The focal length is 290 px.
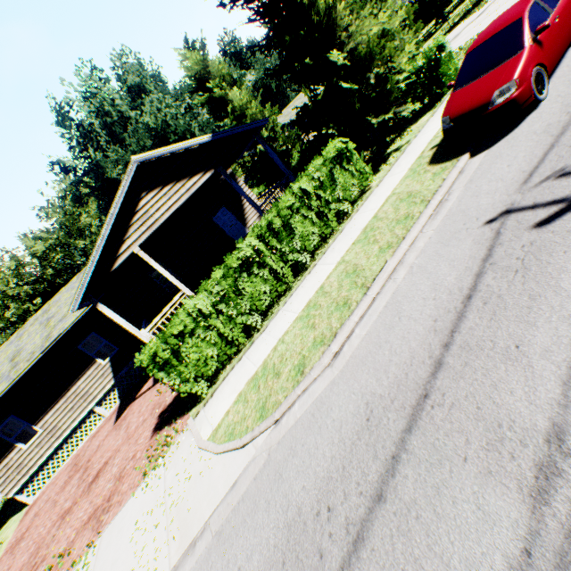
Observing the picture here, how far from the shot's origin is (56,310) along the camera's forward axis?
53.2ft

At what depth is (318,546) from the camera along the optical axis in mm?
3215

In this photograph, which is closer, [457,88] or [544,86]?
[544,86]

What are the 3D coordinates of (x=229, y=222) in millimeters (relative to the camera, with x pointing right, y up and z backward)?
(-3516, 3966, -18000)

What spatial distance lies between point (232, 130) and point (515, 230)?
1145 centimetres

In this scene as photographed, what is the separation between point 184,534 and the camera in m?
4.83

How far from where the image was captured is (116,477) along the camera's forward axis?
8.74 meters

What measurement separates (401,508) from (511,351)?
2068 millimetres

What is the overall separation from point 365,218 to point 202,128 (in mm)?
49457

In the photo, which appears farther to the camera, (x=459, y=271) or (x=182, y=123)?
(x=182, y=123)

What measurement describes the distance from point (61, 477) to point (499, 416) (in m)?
18.3

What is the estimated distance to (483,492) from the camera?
2.55m

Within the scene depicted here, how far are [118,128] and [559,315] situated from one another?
187 ft

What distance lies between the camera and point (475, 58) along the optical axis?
7141mm

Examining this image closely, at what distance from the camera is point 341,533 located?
10.3 ft

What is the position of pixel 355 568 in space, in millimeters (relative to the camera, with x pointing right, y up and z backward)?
(692, -2800, -2822)

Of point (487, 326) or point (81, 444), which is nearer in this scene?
point (487, 326)

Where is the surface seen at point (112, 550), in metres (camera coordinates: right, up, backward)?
(-3.64, -5.60, -6.03)

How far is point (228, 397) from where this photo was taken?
695 cm

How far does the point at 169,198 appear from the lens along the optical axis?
11828mm

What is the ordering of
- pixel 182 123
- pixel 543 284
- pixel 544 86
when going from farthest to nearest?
pixel 182 123 → pixel 544 86 → pixel 543 284

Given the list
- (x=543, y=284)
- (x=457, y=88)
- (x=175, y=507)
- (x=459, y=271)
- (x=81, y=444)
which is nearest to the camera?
(x=543, y=284)

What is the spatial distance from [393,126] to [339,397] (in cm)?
1506
